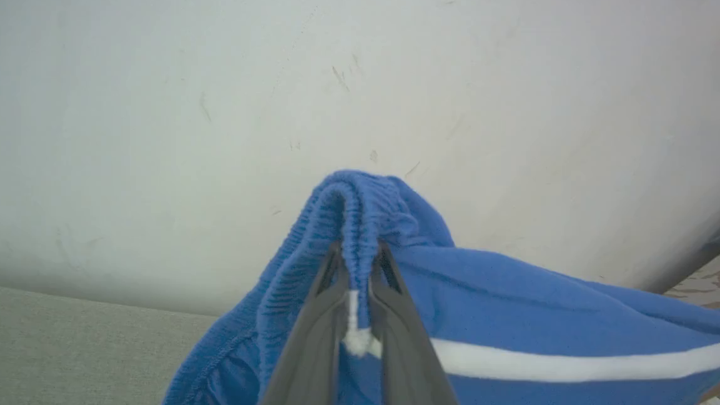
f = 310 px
Judging by eye, the spot at pixel (674, 224) is 0.634 m from the camera.
Of the spot at pixel (654, 267) and the spot at pixel (464, 59), the one nearer the lens is the spot at pixel (464, 59).
The z-distance from the camera to the spot at pixel (90, 354) is 0.299 m.
Ranking the spot at pixel (487, 177) and the spot at pixel (301, 142) by depth, the farther comes out as the spot at pixel (487, 177).
